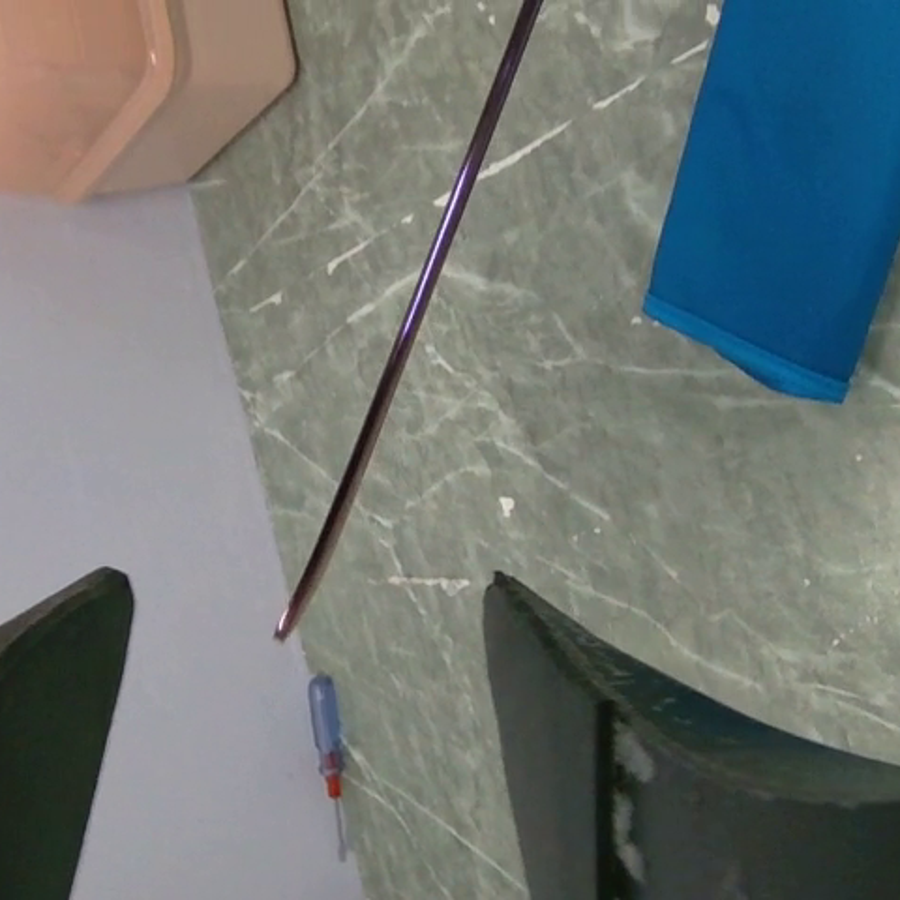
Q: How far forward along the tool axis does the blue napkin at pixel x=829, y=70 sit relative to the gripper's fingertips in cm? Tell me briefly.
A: Something like 19.9 centimetres.
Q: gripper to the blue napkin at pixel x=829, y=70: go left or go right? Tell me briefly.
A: It's right for the blue napkin at pixel x=829, y=70.
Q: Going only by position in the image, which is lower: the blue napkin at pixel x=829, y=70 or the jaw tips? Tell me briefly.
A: The jaw tips are lower in the image.
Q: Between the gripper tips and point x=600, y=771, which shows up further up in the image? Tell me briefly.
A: In the image, the gripper tips appear further up.
